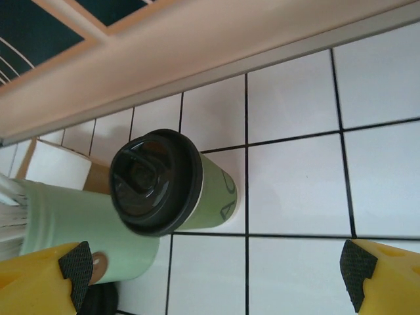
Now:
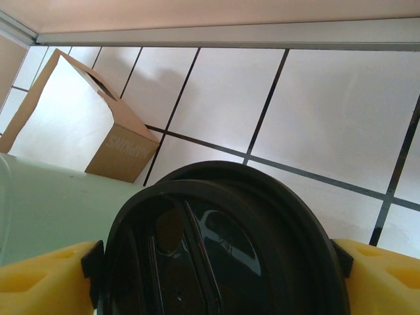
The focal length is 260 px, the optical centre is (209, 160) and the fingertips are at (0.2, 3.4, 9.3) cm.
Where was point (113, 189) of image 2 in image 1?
[103, 195]
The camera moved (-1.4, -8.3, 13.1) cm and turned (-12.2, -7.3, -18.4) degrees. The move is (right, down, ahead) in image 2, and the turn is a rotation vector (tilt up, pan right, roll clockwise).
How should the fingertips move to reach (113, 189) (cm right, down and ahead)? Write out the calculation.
In image 1: (103, 195)
Lens distortion: small
Corrected for the turn = (103, 195) rotated by (12.2, 7.3, 18.4) degrees = (142, 111)
Parallax in y = 111 - 189 = -78 px
Pixels from centre = 111 - 160 = -49 px
Depth = (focal length · move down - pixels from centre · move ahead) / parallax = (260 · (-8.3) - (-49) · 13.1) / (-78) = (-2158 - (-641.9)) / (-78) = -1516.1 / (-78) = 19.4 cm
Right of the camera = (x - centre x) · depth / focal length = (113 - 209) · 19.4 / 260 = -7.2 cm
Down from the camera = (y - centre y) · depth / focal length = (189 - 160) · 19.4 / 260 = 2.2 cm
From the fingertips = (right, down, depth) - fingertips = (-7.2, 2.2, 19.4) - (0.2, 3.4, 9.3) = (-7.4, -1.2, 10.1) cm
Between the fingers? no
